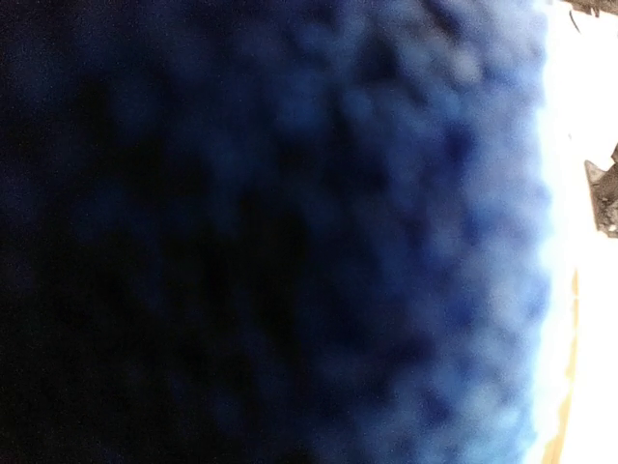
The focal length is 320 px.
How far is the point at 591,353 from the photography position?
29.8 centimetres
